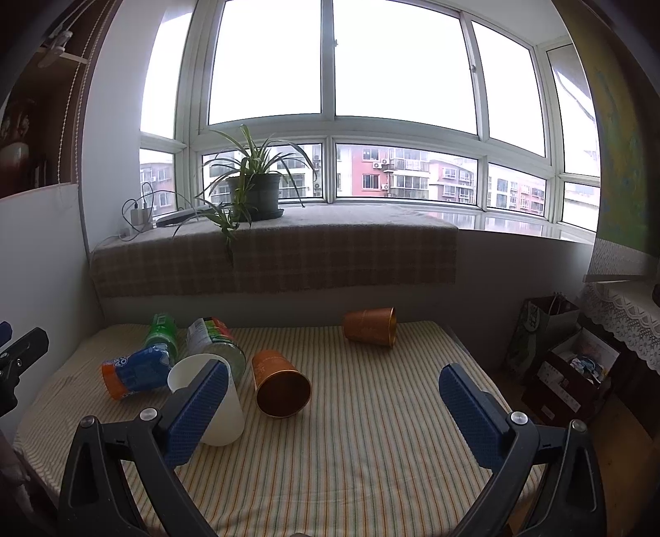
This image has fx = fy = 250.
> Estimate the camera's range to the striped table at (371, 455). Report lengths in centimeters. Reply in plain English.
The striped table at (371, 455) lies at roughly 24.2 cm from the camera.
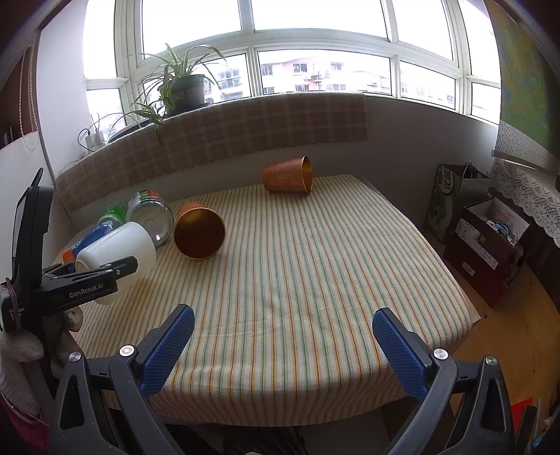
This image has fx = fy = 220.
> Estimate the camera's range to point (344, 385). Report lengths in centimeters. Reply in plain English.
Point (344, 385) lies at roughly 14.8 cm from the camera.
